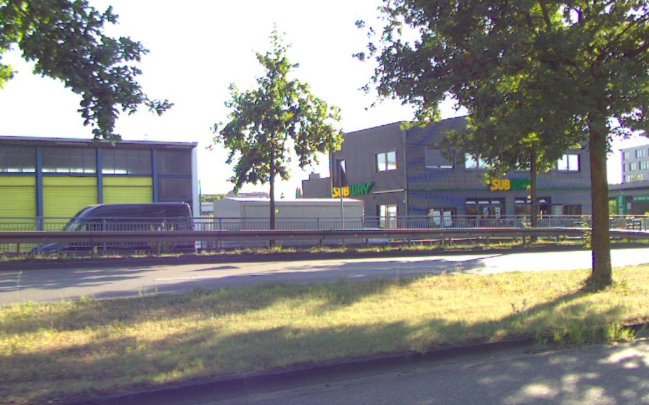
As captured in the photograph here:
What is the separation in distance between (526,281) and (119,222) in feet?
43.2

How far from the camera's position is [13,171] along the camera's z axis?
28.6 metres

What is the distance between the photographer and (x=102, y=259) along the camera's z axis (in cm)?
1583

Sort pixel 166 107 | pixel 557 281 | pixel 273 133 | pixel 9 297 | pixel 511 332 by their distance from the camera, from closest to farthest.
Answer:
pixel 166 107 → pixel 511 332 → pixel 9 297 → pixel 557 281 → pixel 273 133

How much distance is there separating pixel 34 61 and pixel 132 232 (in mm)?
10830

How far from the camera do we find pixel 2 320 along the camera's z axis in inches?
266

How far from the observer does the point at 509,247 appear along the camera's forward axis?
25.3 m

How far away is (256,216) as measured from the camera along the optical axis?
24.4 m

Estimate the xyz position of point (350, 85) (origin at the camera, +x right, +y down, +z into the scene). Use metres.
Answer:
(0.46, -2.18, 12.42)

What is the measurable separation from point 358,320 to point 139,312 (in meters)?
2.86

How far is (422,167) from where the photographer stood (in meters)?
39.3

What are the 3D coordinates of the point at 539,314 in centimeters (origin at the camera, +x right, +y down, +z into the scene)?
(255, 131, 816)

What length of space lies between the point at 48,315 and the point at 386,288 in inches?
231

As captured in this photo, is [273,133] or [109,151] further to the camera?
[109,151]

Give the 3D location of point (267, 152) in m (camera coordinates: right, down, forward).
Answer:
(-1.92, -1.59, 20.79)

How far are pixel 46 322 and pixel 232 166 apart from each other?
1490cm

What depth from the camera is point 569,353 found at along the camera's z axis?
7049 mm

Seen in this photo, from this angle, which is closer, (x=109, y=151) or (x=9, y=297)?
(x=9, y=297)

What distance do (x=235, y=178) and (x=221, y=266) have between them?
242 inches

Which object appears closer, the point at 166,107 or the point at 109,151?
the point at 166,107

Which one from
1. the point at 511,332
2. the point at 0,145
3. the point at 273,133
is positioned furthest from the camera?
the point at 0,145

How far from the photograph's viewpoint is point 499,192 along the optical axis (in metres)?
43.1

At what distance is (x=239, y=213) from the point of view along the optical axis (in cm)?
2310
